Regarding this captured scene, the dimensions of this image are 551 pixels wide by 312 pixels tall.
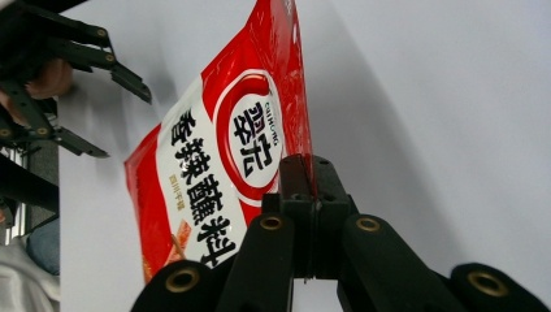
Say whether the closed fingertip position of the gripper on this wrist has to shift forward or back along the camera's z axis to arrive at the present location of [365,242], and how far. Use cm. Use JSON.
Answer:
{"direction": "back", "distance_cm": 4.8}

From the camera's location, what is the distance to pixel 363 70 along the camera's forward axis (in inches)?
9.86

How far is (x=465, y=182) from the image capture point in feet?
0.657

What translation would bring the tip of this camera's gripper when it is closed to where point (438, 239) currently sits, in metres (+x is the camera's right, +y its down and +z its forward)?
(0.102, 0.050, 0.078)

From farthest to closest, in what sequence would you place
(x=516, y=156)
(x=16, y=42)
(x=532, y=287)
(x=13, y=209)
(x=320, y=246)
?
(x=13, y=209) → (x=16, y=42) → (x=516, y=156) → (x=532, y=287) → (x=320, y=246)

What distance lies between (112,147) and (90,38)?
0.099 m

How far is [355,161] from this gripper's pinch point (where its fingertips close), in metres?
0.122

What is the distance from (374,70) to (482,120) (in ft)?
0.301

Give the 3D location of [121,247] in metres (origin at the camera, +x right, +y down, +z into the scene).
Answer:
(-0.129, 0.077, 0.236)

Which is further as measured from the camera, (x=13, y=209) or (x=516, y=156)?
(x=13, y=209)

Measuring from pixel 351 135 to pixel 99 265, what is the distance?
236 mm

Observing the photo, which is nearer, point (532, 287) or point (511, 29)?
point (532, 287)

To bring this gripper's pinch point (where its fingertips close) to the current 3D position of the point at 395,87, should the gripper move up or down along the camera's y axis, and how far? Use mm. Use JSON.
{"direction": "up", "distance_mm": 64}

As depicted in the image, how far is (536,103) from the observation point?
0.210 meters

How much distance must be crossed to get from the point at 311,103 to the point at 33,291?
0.388 m

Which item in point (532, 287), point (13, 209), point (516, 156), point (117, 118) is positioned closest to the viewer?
point (532, 287)

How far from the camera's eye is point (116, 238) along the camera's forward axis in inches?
9.46

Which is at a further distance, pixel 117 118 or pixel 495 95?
pixel 117 118

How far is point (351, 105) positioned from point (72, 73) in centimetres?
28.2

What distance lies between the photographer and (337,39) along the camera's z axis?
0.881 ft

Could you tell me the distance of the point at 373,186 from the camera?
21.2cm

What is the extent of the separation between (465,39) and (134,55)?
0.334 m

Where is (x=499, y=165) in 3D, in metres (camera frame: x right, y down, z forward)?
(0.160, 0.007, 0.200)

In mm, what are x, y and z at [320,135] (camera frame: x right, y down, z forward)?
(37, -17, 236)

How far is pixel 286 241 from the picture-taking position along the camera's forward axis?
0.214 ft

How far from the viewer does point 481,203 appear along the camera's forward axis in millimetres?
193

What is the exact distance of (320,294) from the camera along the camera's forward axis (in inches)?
7.60
